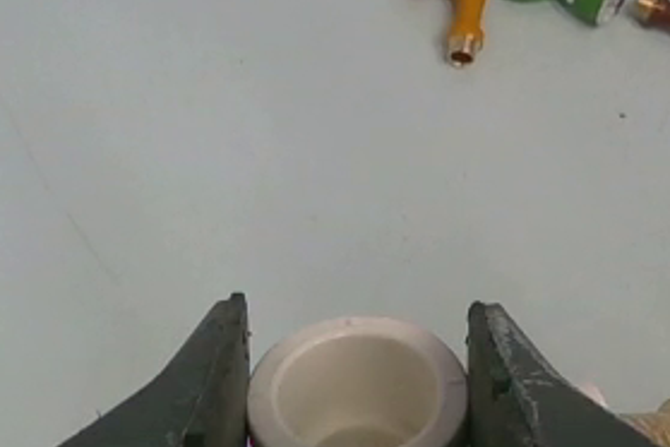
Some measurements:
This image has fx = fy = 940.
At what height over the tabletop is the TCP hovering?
The drop is 41.0 cm.
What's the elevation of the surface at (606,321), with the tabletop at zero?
It's 0.0 cm up.
